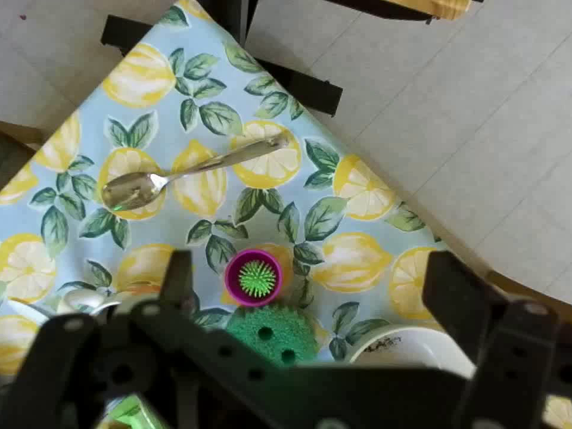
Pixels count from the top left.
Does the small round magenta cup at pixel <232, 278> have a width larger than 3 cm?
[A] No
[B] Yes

B

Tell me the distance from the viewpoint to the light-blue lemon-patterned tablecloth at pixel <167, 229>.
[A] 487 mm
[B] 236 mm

A

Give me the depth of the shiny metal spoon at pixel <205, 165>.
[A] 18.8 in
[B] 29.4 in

A

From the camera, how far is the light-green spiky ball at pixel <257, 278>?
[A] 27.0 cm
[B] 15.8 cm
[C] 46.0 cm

C

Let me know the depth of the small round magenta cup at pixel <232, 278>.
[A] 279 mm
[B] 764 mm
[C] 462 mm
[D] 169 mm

C

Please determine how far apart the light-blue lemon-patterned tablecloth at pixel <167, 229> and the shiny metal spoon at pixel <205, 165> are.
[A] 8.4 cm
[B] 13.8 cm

A

